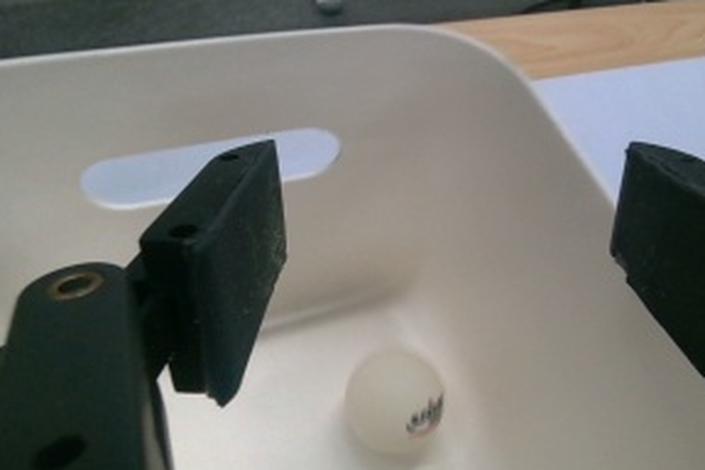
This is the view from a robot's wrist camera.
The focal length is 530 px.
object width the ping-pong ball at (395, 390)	1.6 in
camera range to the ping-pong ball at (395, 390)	9.2 in
